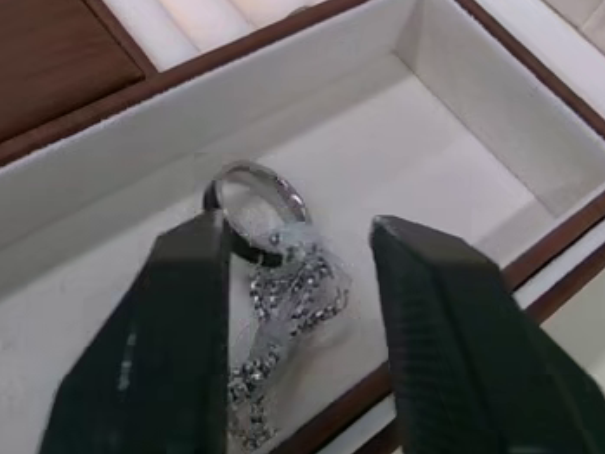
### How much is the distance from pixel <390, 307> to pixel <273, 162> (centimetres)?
6.4 centimetres.

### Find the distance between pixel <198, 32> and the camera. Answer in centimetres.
13.6 centimetres.

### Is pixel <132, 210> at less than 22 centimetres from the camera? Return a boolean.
True

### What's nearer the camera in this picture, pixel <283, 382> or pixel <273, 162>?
Pixel <283, 382>.

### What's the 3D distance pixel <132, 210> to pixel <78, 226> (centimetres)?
1.1 centimetres.

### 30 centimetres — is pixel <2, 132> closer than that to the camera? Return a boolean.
True

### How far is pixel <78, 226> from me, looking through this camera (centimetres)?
12.8 centimetres.

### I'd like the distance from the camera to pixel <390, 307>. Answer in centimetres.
9.2 centimetres.

